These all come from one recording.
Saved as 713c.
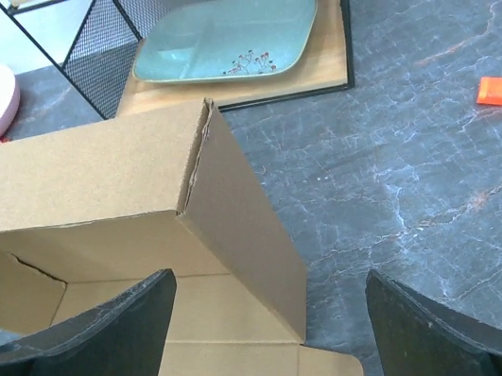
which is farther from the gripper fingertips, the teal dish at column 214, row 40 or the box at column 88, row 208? the teal dish
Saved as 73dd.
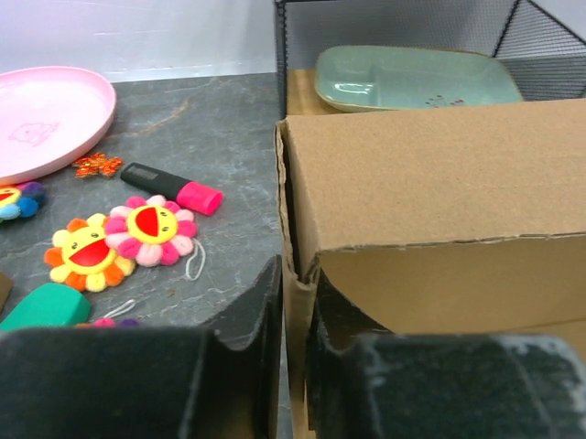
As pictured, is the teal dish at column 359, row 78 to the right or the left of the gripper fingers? right
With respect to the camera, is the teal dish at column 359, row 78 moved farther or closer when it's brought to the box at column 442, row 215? closer
